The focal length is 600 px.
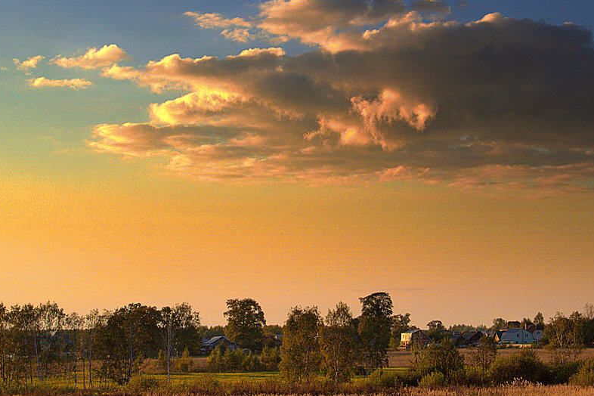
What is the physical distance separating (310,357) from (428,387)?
2413 cm

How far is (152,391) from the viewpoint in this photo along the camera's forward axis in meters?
41.7

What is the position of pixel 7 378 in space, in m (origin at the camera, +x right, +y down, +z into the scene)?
(-34.72, 21.77, 72.69)

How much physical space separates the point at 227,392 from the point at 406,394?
11907 millimetres

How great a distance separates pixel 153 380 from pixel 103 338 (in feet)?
53.9

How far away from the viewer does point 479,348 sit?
183 feet

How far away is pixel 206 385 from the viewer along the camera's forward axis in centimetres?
4475

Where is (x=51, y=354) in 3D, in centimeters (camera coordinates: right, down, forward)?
(-3104, 1988, 7646)

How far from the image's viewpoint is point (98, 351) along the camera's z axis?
236ft

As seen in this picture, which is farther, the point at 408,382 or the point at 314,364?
the point at 314,364

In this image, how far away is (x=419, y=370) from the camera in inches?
1814

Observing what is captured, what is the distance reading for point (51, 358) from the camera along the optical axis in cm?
7562

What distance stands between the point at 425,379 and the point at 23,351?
52.0m

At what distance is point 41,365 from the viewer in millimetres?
76921

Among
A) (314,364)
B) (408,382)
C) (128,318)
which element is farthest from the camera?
(128,318)

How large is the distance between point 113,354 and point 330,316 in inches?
1125

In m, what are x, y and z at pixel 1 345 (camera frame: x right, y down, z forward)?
(-35.41, 17.85, 72.75)

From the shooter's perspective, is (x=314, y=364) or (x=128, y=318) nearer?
(x=314, y=364)

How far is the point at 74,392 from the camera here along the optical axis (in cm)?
4108

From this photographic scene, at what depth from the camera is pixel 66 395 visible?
123 feet

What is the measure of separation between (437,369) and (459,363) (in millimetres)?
1739

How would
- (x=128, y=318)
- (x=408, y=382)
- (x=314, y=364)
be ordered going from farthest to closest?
(x=128, y=318) > (x=314, y=364) > (x=408, y=382)
